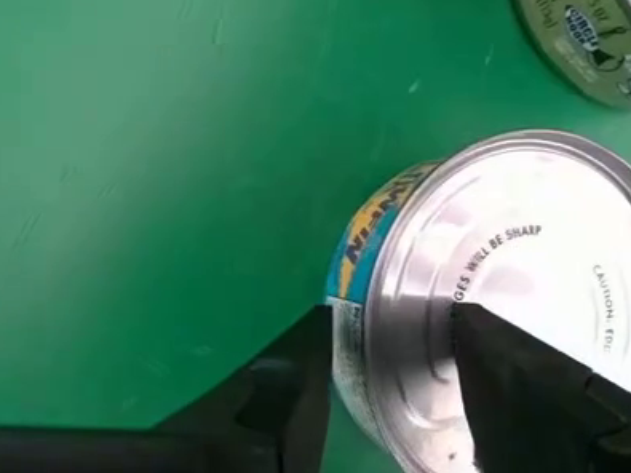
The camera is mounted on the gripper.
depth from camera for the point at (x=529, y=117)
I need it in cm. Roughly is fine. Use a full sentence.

In camera coordinates, the point at (x=529, y=117) has a depth of 14cm.

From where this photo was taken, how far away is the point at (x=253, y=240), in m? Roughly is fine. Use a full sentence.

Relative to the camera, the point at (x=253, y=240) sits at a depth of 0.12m.

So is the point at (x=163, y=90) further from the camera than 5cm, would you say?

Yes.

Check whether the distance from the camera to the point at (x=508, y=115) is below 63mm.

No.

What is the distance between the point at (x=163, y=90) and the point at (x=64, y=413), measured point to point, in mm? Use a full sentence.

Measured point to point, the point at (x=163, y=90) and the point at (x=64, y=413) are 70mm apart.

